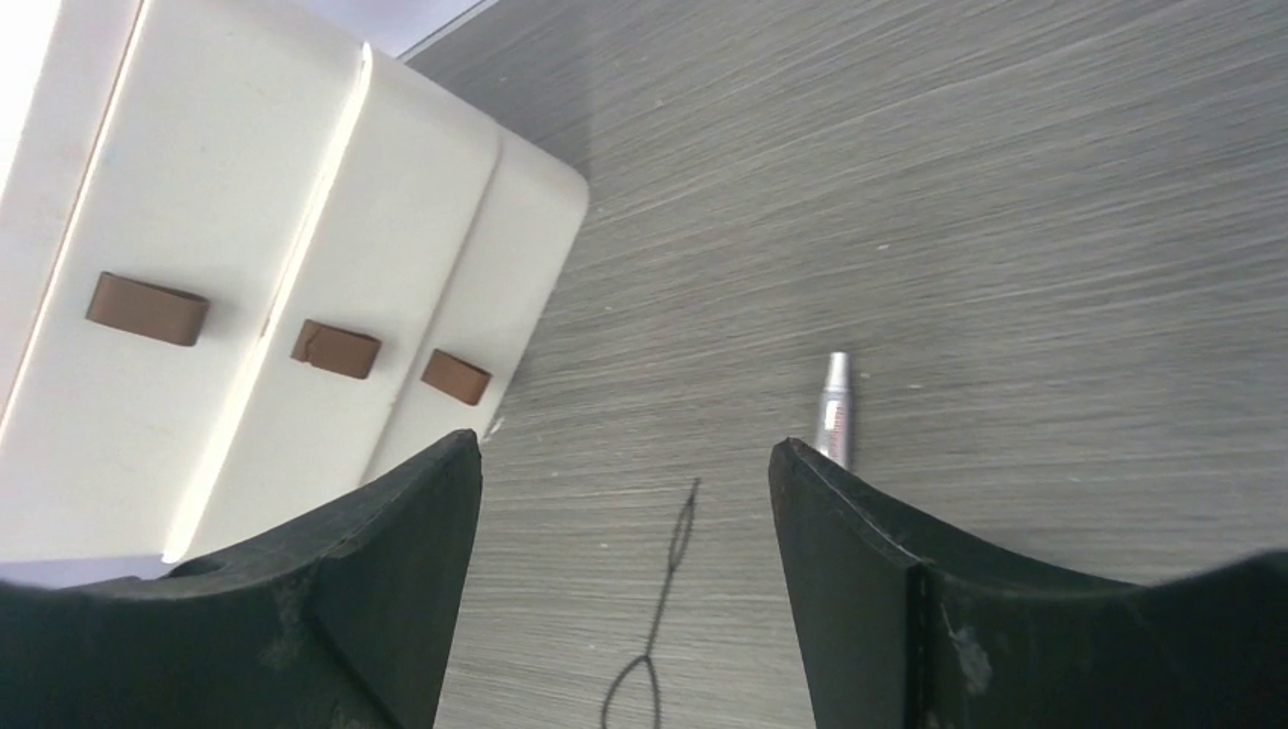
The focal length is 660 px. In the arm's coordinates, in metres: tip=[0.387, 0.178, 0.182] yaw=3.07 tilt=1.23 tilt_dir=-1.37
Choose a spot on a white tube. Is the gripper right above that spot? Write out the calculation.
White tube: pixel (833, 403)
Going straight down, the gripper lands at: (863, 497)
Error right in the image ≈ -0.007 m
Error up in the image ≈ 0.041 m
Image right, in the arm's axes = (cos(yaw), sin(yaw)) = (cos(3.07), sin(3.07)) = (-0.997, 0.072)
Image up, in the arm's axes = (-sin(yaw), cos(yaw)) = (-0.072, -0.997)
Move = error right × image right + error up × image up = -0.007 × (-0.997, 0.072) + 0.041 × (-0.072, -0.997) = (0.004, -0.041) m
Goal = tip + move = (0.387, 0.178) + (0.004, -0.041) = (0.391, 0.137) m
Length of the move = √(0.004² + (-0.041)²) = 0.041 m
Lined up (within 0.02 m)? 0.041 ≥ 0.02, so no
